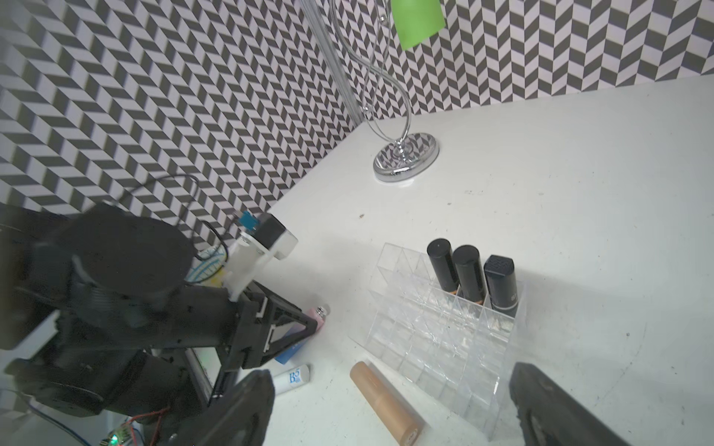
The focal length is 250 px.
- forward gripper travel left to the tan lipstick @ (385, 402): 0.07 meters
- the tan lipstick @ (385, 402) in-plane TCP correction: 0.01 meters to the right and 0.14 meters down
